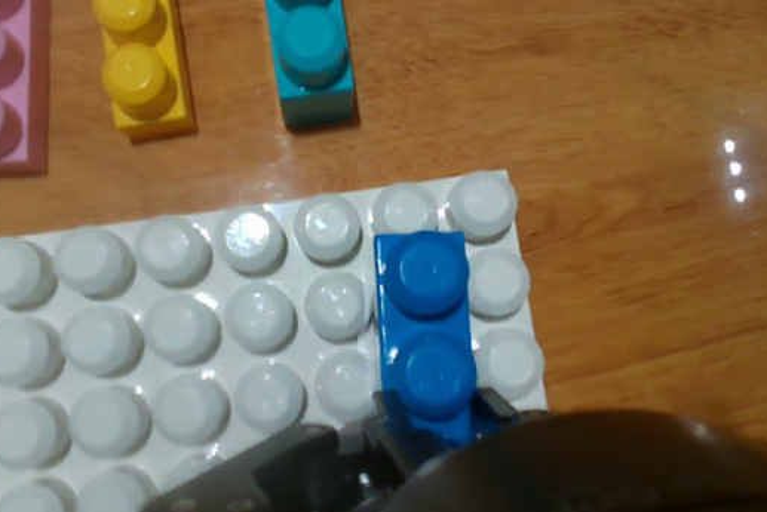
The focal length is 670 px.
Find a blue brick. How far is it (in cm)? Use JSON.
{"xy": [303, 43], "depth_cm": 25.5}
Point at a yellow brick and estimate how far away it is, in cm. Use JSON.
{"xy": [159, 117], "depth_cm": 29.1}
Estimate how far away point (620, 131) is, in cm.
30.6
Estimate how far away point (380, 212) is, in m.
0.27
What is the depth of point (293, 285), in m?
0.28
